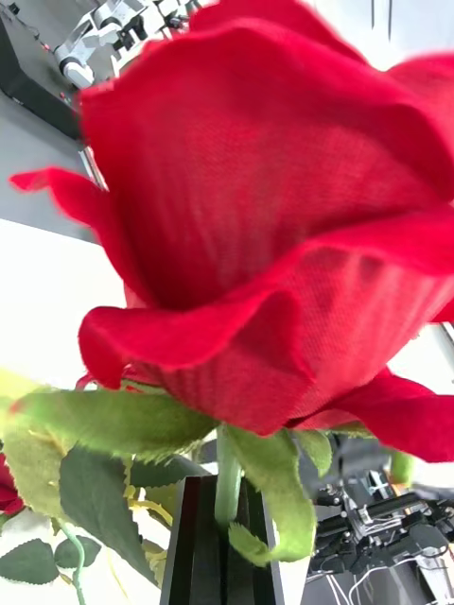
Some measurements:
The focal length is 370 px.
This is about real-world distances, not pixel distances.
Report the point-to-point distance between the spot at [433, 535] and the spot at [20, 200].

2.01 m

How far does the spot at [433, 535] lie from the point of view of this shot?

0.79 m

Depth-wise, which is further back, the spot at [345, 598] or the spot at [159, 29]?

The spot at [345, 598]

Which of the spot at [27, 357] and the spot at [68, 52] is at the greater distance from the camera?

The spot at [68, 52]

